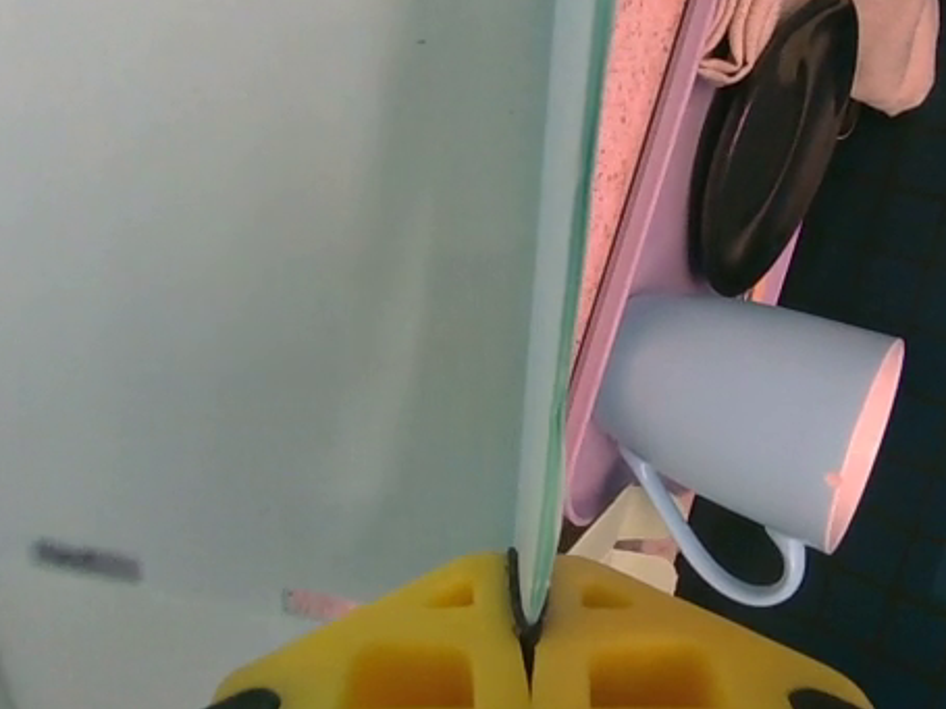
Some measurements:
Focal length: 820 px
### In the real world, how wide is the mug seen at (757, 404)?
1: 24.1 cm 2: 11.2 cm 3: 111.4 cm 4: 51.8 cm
2: 11.2 cm

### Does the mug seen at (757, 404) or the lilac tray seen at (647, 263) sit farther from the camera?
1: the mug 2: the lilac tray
2: the lilac tray

